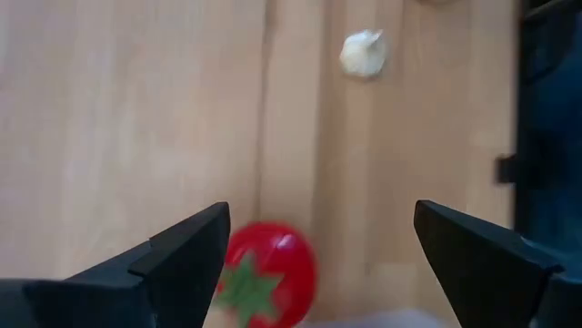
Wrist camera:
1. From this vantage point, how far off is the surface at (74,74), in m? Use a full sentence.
Measured from the camera, the surface at (74,74) is 0.22 metres away.
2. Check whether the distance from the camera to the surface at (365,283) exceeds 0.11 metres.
Yes
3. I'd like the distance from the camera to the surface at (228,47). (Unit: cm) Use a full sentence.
The z-distance from the camera to the surface at (228,47) is 23 centimetres.
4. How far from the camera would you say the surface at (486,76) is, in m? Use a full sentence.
Seen from the camera, the surface at (486,76) lies at a depth of 0.27 metres.
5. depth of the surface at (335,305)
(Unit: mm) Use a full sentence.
The surface at (335,305) has a depth from the camera of 242 millimetres.
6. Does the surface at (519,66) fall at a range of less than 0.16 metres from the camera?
No
